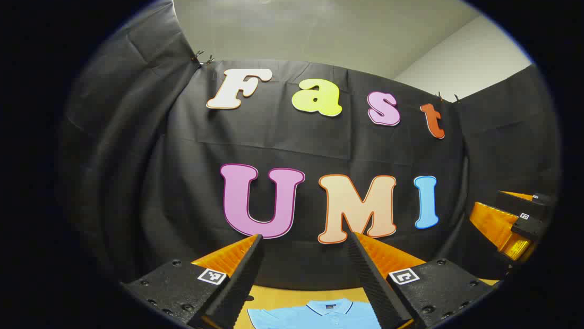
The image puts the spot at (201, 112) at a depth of 65.9 cm.
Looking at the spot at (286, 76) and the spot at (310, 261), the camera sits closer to the spot at (310, 261).
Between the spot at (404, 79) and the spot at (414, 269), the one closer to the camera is the spot at (414, 269).
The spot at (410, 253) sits 50.0 cm from the camera.
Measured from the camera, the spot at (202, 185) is 57.8 cm away.
